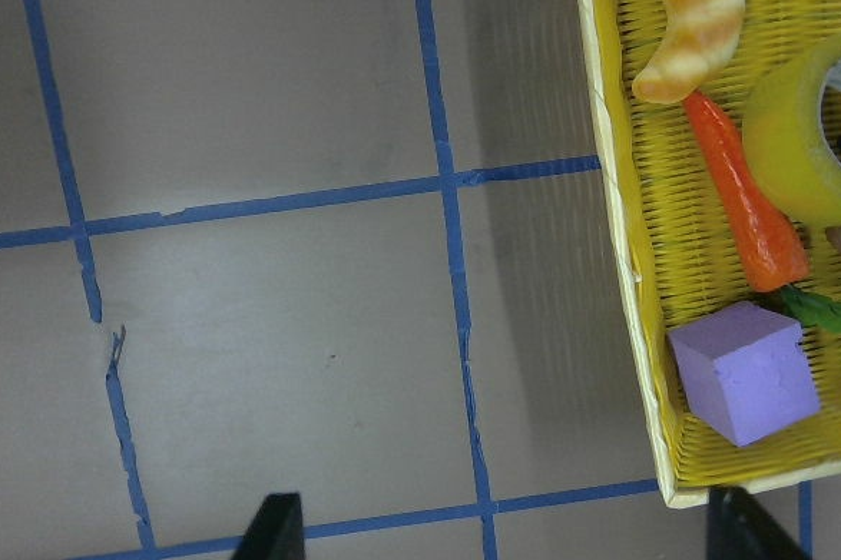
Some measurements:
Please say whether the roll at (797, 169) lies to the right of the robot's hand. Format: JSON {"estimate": true}
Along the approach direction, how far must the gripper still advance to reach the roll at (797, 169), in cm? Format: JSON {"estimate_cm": 22.7}
